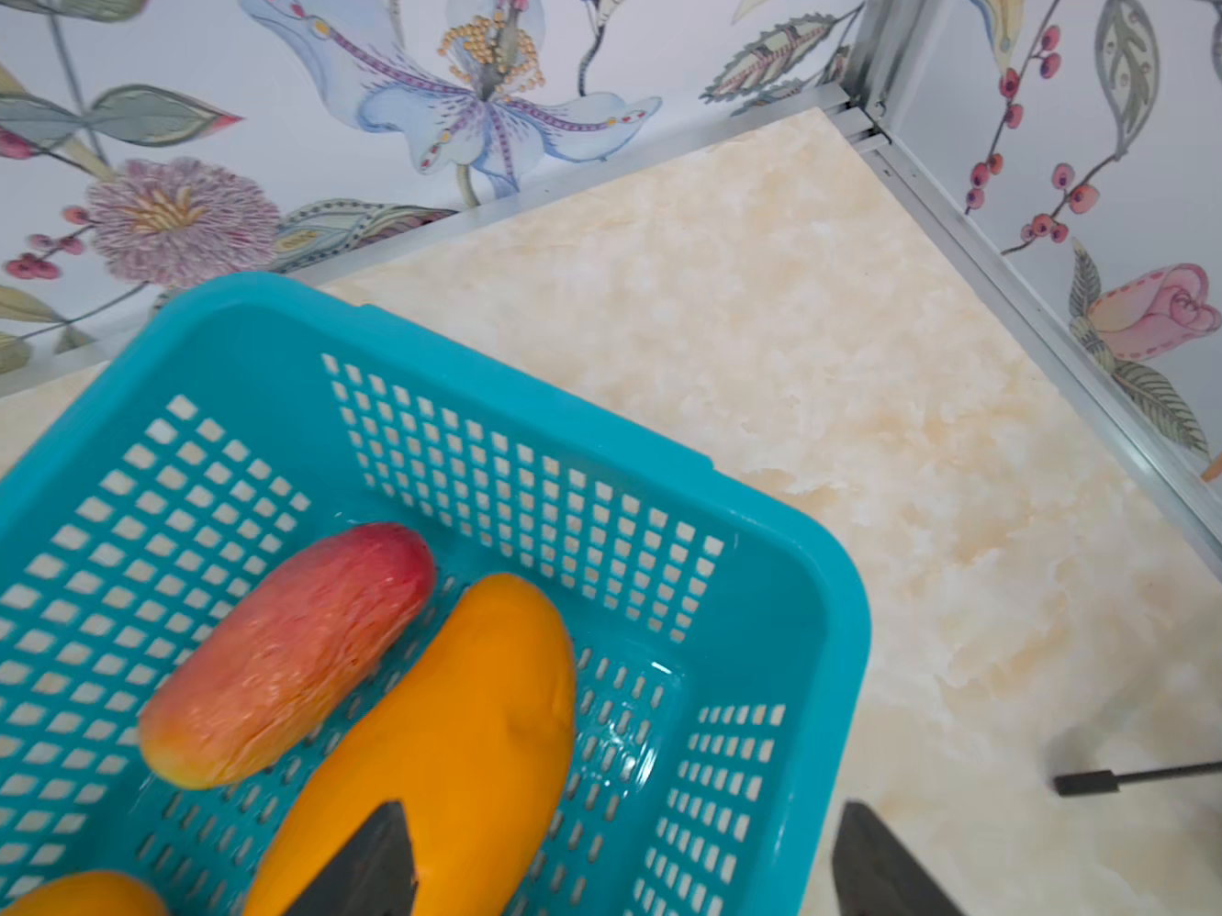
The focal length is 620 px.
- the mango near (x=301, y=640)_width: 0.051 m
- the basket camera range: 0.253 m
